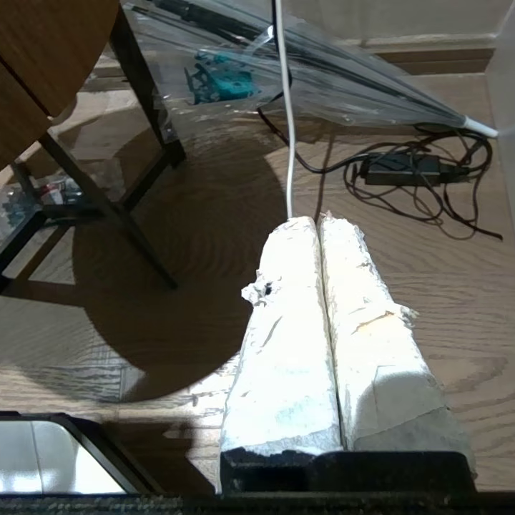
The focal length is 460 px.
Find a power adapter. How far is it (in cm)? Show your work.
Location: (388, 170)
Endpoints: (362, 169), (462, 169)
Size in pixels = 462 - 362 = 100 px
Real size ≈ 15.6 cm
Depth = focal length * real size / size in pixels = 460 * 15.6 / 100 = 71.8 cm
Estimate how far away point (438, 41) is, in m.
0.728
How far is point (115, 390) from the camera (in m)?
0.662
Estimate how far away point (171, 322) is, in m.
0.684
